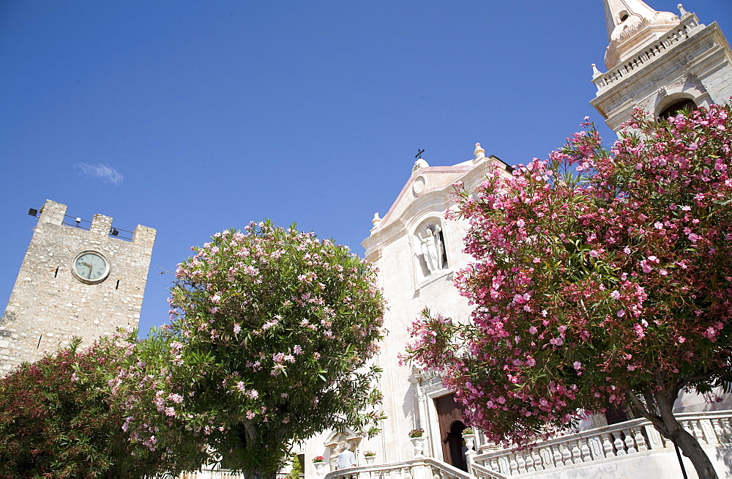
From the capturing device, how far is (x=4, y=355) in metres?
22.3

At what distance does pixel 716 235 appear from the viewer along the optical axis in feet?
18.6

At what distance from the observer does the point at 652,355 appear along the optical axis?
575 cm

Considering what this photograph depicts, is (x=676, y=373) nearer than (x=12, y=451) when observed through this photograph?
Yes

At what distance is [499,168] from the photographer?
681 inches

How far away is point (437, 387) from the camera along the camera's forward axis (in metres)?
15.9

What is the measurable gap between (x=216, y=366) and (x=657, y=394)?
7162mm

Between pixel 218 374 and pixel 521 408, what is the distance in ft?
17.8

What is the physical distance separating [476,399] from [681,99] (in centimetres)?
1241

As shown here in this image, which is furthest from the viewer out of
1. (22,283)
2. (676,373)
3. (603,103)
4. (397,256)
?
(22,283)

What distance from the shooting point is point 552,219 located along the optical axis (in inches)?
256

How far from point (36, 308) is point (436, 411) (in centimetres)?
2023

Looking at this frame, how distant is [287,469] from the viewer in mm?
20703

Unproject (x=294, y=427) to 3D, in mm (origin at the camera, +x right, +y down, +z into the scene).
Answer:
(-1489, 3917, 10109)

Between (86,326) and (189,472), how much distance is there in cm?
1759

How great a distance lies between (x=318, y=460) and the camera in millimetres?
14547

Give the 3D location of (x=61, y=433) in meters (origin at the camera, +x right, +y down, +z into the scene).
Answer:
(-7.86, 5.03, 12.53)

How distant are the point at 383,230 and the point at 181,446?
43.5 ft

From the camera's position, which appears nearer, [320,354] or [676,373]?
[676,373]

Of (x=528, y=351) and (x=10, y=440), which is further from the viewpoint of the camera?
(x=10, y=440)

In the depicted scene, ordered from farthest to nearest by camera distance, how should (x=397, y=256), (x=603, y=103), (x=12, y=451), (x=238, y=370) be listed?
1. (x=397, y=256)
2. (x=603, y=103)
3. (x=12, y=451)
4. (x=238, y=370)

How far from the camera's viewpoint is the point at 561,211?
6.55 meters

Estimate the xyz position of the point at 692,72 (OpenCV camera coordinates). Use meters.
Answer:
(9.48, -4.83, 14.06)
